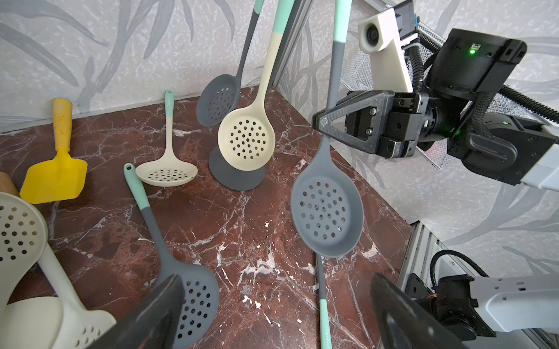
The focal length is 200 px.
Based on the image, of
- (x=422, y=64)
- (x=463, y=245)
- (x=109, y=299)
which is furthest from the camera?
(x=463, y=245)

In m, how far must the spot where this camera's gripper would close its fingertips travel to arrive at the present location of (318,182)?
0.16

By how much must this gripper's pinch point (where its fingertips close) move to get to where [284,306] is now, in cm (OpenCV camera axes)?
(1.1, 17.6, 26.1)

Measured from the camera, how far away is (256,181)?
48.1cm

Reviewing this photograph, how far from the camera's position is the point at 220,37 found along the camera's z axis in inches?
21.01

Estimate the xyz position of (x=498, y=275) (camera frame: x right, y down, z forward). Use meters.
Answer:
(0.660, 0.286, 0.588)

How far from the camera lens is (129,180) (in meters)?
0.35

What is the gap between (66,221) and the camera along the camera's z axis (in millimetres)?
299

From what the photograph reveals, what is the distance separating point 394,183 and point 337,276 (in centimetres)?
40.9

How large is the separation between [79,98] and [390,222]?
836mm

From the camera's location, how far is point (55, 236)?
285 mm

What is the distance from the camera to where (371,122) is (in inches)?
8.75

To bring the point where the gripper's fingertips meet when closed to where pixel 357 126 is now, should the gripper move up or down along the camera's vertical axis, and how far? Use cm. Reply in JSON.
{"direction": "up", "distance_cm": 10.5}

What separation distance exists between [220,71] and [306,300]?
2.040 feet

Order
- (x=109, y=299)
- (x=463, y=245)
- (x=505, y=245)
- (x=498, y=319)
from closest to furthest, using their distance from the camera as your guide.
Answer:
(x=109, y=299)
(x=498, y=319)
(x=505, y=245)
(x=463, y=245)

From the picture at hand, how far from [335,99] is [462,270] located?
2.334 ft

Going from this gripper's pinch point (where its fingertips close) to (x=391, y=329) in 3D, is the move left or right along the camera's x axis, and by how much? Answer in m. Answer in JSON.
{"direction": "right", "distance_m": 0.047}

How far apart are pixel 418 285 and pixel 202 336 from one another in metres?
0.51

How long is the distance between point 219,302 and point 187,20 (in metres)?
0.55

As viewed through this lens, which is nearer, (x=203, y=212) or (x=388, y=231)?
(x=203, y=212)

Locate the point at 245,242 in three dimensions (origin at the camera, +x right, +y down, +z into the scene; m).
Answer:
(-0.065, 0.130, 0.392)

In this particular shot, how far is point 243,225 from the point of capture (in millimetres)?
410

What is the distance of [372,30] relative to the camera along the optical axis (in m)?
0.21

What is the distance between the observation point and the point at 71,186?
1.008 feet

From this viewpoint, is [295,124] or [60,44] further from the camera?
[295,124]

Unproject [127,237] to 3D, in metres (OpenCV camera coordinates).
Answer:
(-0.245, 0.097, 0.318)

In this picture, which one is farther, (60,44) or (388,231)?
(388,231)
